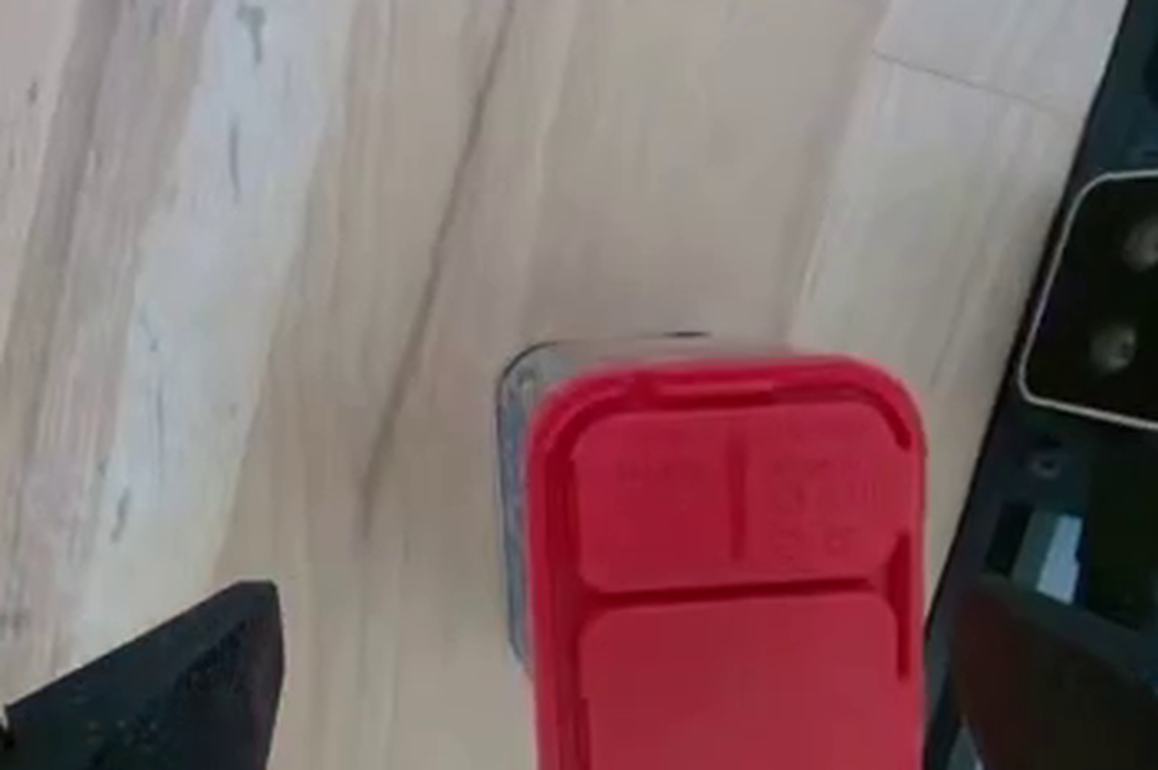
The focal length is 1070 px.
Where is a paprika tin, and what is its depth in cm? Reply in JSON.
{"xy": [722, 616], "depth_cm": 12.6}
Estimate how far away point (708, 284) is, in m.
0.202
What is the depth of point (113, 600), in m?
0.202
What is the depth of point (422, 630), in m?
0.207
